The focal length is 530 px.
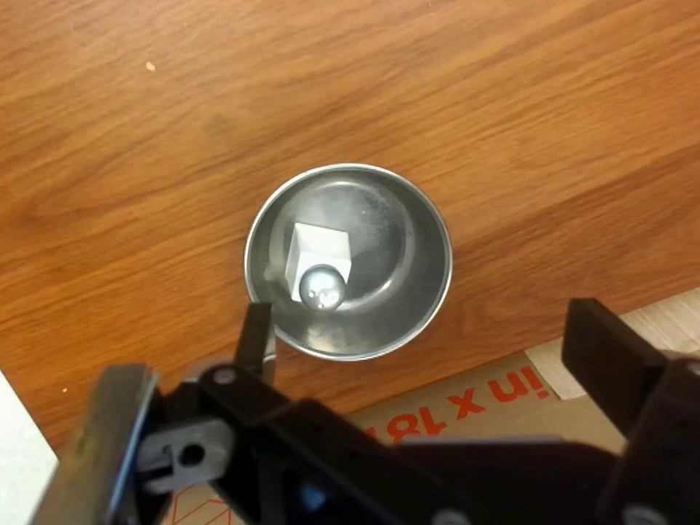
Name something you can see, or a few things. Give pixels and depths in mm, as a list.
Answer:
- bottle [318, 250]: 295 mm
- table [79, 131]: 319 mm
- bowl [428, 256]: 324 mm
- cardboard [494, 415]: 353 mm

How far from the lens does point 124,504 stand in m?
0.08

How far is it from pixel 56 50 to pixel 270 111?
12.8cm

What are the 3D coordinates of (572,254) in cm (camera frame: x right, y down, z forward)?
(14.7, -0.6, 36.3)

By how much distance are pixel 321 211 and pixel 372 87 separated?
8.1cm

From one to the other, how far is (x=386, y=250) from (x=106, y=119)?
0.19m

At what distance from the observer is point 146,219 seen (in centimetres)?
33.7

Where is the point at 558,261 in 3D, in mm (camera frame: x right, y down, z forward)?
(139, -1, 364)

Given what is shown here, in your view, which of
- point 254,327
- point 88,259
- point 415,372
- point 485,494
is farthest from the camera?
point 415,372

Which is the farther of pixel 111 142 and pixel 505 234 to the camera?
pixel 505 234

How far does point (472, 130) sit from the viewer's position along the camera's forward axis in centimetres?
33.5

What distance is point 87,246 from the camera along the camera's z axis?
1.114 ft

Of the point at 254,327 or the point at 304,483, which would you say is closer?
the point at 304,483

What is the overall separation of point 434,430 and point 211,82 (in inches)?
10.33

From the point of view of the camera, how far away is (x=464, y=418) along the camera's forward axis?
0.36 meters

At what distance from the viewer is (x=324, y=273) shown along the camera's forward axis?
0.906 feet

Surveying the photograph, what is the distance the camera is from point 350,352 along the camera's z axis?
1.098 feet

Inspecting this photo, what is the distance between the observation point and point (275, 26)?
30.9 centimetres
